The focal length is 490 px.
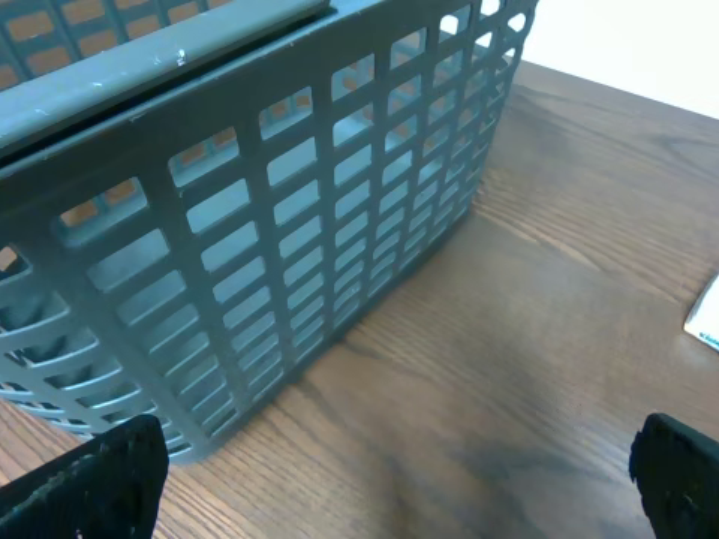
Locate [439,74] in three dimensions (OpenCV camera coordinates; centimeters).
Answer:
(4.4, -10.6, 26.0)

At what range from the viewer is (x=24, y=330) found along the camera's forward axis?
0.16 meters

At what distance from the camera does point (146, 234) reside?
183mm

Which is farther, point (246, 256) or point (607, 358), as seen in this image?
point (607, 358)

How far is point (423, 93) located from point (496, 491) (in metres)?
0.25

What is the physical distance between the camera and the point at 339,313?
34.4 centimetres

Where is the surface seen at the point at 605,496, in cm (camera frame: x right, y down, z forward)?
(16.0, 14.8, 30.2)

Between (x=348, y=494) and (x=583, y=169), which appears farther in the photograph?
(x=583, y=169)

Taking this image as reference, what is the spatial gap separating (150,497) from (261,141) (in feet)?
0.41

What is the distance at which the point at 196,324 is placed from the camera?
217 mm

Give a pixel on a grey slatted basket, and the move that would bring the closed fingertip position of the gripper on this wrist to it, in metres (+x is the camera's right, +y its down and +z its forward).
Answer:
(244, 225), offset (-0.054, -0.052, 0.115)

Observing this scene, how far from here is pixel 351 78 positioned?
0.21m

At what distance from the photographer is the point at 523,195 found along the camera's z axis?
0.49 meters

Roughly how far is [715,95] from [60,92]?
2.330 feet

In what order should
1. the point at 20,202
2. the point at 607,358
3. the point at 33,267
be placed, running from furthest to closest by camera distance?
the point at 607,358, the point at 33,267, the point at 20,202

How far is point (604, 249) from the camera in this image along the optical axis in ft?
1.43

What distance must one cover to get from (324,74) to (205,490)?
0.27 m

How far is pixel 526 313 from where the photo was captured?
0.39 meters
